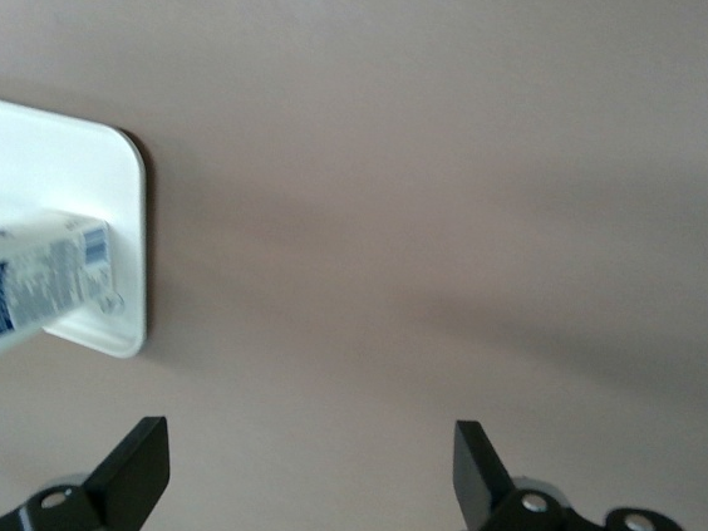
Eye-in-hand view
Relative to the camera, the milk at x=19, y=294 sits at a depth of 14.4 inches.
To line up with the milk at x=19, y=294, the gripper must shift left.
